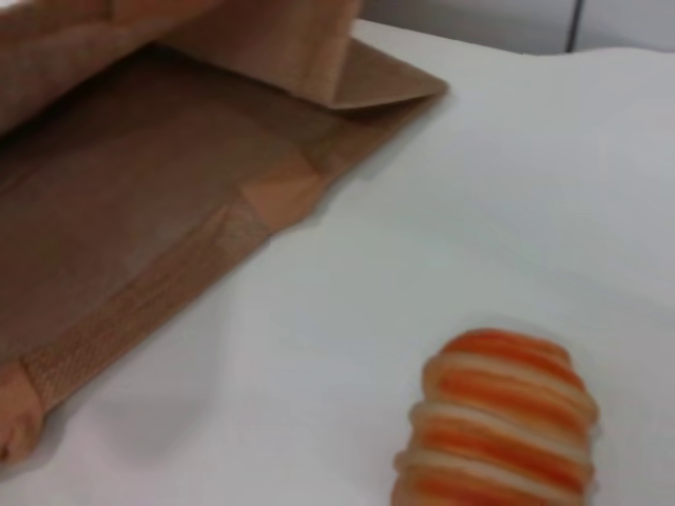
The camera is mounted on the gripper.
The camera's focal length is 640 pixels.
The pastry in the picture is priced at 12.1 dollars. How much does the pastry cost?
12.1 dollars
Please compare the spot at x=138, y=211 and point x=196, y=353 and say which is nearer to the camera.
point x=196, y=353
Determine whether point x=158, y=315 is positioned farther from the camera than point x=572, y=53.
no
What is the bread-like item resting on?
The bread-like item is resting on a white surface.
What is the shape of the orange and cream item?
Rounded and oblong, with ridges
By how much does the camera's distance to point x=450, y=158 exceed its distance to point x=208, y=435 (cm)?
6.4
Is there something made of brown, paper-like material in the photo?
Yes, there is something made of brown, paper-like material.
